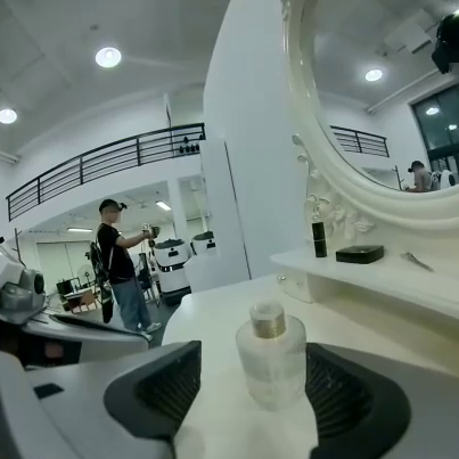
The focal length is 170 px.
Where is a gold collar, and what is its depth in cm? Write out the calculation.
Position in the image: (268, 324)
Edges: (253, 328), (285, 324)
Span in pixels = √((285 - 253)² + (328 - 324)²) = 32 px
Actual span ≈ 2.7 cm
Distance from the camera = focal length · actual span / span in pixels = 170 · 2.7 / 32 = 14.3 cm
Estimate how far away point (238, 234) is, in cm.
163.0
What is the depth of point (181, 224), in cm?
331.1
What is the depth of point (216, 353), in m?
0.246
